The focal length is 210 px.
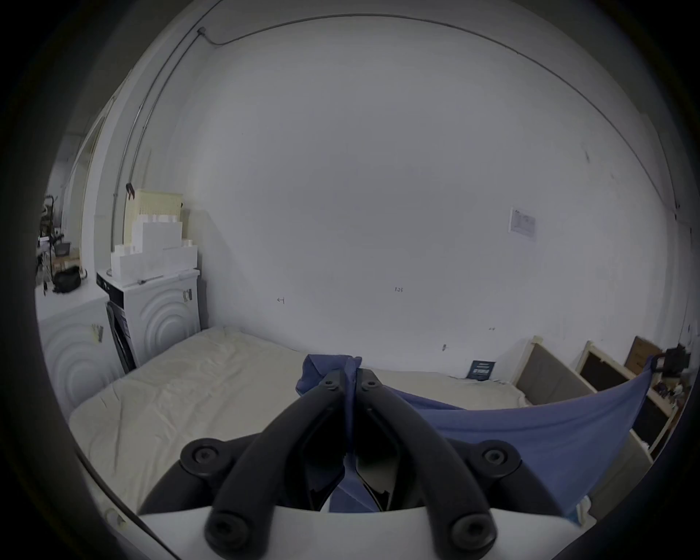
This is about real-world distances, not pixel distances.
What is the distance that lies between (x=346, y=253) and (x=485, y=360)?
3.569ft

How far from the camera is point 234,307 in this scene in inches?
48.94

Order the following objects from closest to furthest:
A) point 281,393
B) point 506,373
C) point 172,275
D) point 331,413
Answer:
point 331,413
point 281,393
point 172,275
point 506,373

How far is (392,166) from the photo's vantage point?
96.4 centimetres

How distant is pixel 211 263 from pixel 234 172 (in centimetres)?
63.1

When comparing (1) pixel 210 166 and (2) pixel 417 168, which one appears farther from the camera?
(1) pixel 210 166

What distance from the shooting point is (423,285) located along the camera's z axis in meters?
1.052

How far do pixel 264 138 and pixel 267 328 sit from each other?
1213 millimetres

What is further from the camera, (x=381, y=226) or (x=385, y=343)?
(x=385, y=343)

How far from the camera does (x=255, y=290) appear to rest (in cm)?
119.5

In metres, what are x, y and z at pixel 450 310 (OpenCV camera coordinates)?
(0.553, 0.165, 1.051)

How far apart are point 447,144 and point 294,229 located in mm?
982

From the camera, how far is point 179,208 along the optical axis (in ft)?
3.362

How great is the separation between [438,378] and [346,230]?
957 millimetres

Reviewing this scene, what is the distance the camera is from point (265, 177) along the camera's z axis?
3.489 feet

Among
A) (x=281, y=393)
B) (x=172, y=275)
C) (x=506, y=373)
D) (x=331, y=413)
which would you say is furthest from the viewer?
(x=506, y=373)

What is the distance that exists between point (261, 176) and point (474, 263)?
4.329ft

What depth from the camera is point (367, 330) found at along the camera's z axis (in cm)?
113.3

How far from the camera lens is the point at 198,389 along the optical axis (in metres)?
0.616

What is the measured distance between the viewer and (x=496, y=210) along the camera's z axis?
3.021 feet

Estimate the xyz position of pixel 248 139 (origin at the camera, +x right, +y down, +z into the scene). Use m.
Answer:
(-0.670, -0.925, 1.035)

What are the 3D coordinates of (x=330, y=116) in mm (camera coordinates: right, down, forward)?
(-115, -949, 950)

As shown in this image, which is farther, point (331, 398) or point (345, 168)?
point (345, 168)
